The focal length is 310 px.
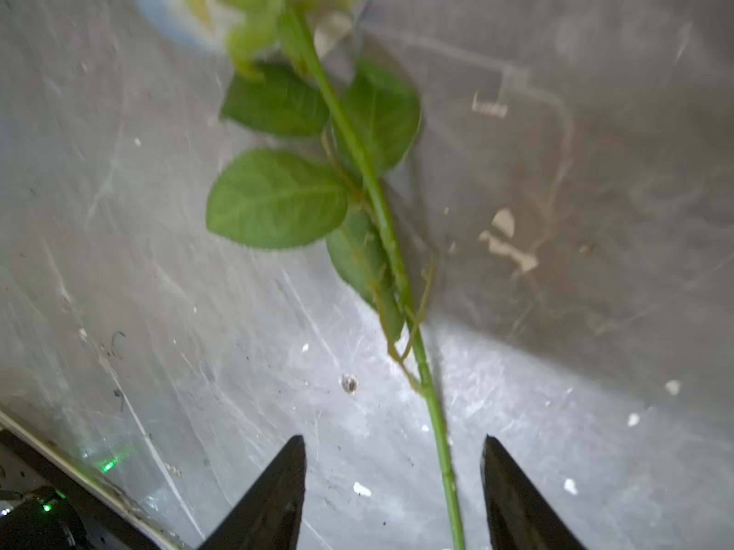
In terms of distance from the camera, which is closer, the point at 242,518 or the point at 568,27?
the point at 242,518

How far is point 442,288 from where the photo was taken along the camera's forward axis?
0.424 feet

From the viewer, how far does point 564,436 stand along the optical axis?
0.122 m

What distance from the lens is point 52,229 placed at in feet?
0.740

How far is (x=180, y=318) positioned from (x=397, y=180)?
0.155 metres

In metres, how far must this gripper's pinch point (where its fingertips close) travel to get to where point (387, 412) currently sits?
0.058

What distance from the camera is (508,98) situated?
10.7cm

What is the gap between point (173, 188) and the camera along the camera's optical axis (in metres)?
0.177

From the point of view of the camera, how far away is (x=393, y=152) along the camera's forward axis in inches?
4.48

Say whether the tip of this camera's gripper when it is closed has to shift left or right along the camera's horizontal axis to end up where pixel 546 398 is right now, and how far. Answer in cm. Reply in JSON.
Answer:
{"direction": "right", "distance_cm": 6.6}

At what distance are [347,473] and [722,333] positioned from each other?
0.170 meters

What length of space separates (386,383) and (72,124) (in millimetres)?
232

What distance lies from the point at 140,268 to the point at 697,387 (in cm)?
27.7

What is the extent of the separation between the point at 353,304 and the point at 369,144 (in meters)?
0.068

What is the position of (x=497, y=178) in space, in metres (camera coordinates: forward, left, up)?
(0.113, -0.049, 0.034)

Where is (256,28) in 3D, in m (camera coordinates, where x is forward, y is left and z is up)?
(0.107, 0.037, 0.077)

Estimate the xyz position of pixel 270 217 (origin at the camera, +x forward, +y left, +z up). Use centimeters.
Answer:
(10.6, 3.2, 1.8)

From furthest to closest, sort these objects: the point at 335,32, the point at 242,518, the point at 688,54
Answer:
the point at 335,32 → the point at 688,54 → the point at 242,518

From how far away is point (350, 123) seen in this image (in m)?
0.112

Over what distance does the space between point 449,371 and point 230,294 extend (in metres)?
0.122

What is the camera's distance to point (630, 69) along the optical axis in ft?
0.305

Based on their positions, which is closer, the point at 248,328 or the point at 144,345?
the point at 248,328

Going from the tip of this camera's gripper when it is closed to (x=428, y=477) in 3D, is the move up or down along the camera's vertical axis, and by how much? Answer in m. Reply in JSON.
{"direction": "down", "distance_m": 0.042}

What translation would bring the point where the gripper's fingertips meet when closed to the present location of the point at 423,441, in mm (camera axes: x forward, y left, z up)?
(53, -20, -24)

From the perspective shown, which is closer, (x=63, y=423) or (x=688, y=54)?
(x=688, y=54)

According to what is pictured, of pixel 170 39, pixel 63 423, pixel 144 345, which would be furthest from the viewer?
pixel 63 423

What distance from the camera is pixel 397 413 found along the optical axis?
15.0cm
